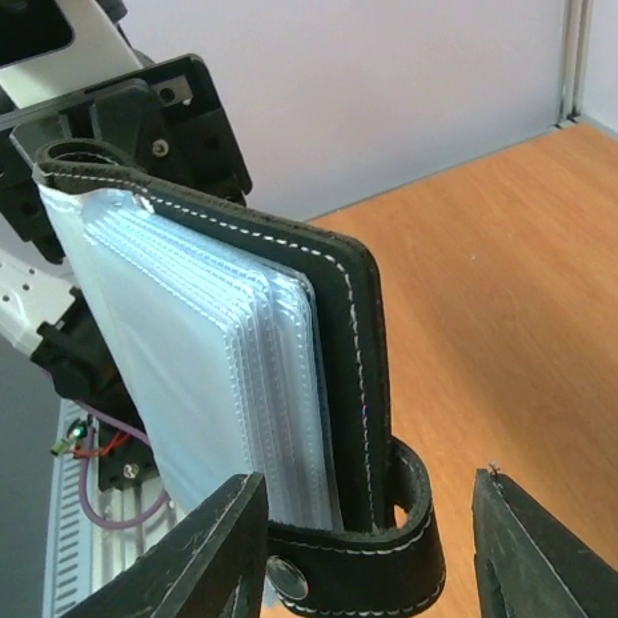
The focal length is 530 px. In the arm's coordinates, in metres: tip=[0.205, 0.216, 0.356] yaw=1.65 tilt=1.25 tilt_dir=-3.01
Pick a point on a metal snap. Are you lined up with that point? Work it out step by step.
Metal snap: at (288, 580)
Where the gripper would land if lowered vertically: (376, 521)
Gap right in the image ≈ -0.019 m
Gap up in the image ≈ -0.007 m
Image right, in the arm's axes = (cos(yaw), sin(yaw)) = (cos(1.65), sin(1.65)) = (-0.079, 0.997)
Image up, in the arm's axes = (-sin(yaw), cos(yaw)) = (-0.997, -0.079)
Move = gap right × image right + gap up × image up = -0.019 × (-0.079, 0.997) + (-0.007) × (-0.997, -0.079) = (0.008, -0.018) m
Goal = tip + move = (0.205, 0.216) + (0.008, -0.018) = (0.213, 0.198) m
Length of the move = √(0.008² + (-0.018)²) = 0.01970 m
Lined up (within 0.02 m)? 0.01970 < 0.02, so yes
